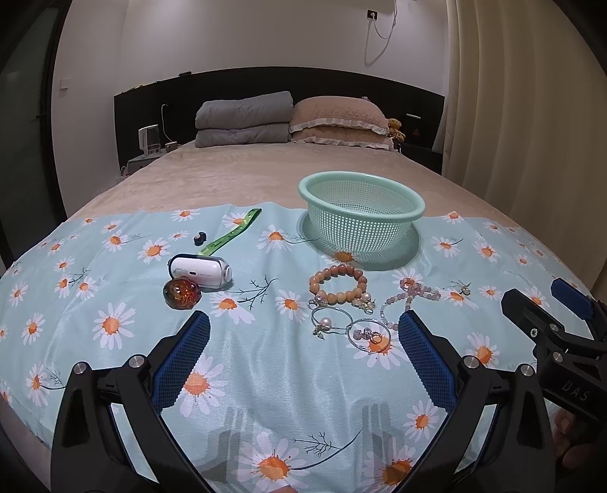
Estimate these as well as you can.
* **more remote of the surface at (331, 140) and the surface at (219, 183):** the surface at (331, 140)
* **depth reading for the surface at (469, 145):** 47.9 in
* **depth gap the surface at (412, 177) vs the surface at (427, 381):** 28.2 in
